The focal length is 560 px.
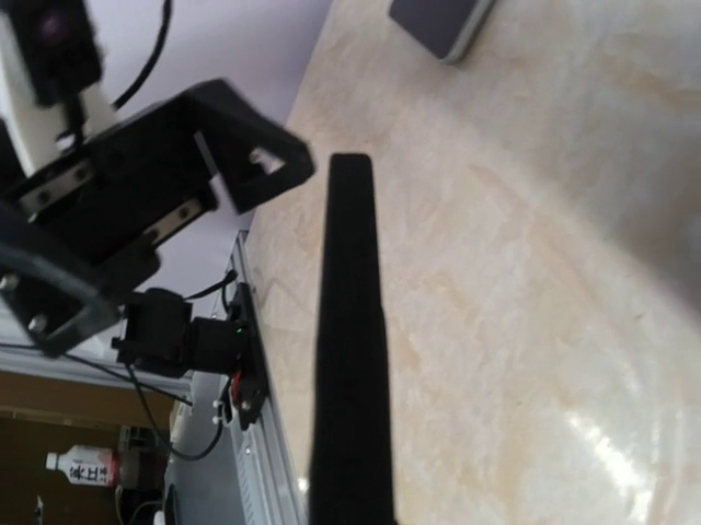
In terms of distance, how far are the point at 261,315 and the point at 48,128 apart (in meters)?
0.418

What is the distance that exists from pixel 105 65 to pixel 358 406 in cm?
68.9

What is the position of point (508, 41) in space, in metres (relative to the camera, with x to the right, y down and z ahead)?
(0.094, -0.127, 0.300)

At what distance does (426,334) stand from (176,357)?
0.351 m

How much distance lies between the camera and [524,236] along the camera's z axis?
26.1 centimetres

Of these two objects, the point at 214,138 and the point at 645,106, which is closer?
the point at 645,106

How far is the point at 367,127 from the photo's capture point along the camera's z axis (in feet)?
1.507

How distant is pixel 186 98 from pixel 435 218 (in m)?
0.163

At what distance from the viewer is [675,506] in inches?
6.37

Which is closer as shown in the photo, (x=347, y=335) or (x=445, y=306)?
(x=347, y=335)

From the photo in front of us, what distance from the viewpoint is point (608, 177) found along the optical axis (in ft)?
0.720

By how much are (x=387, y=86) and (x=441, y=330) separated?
0.225 m

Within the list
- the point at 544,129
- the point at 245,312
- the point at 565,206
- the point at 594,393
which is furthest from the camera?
the point at 245,312

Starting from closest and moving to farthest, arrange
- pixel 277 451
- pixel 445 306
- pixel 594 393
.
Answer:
pixel 594 393 < pixel 445 306 < pixel 277 451

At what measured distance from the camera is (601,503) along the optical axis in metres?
0.189

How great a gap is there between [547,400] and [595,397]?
0.086 ft

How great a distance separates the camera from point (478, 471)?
0.256m

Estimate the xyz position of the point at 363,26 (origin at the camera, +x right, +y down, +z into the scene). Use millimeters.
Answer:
(18, -230, 518)

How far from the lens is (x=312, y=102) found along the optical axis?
0.616m

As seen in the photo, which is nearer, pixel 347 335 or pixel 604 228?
pixel 347 335

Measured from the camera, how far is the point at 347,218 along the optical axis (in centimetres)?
12.2

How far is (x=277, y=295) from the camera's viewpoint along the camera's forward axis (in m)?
0.589

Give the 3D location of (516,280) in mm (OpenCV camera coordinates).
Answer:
(82, 8, 261)
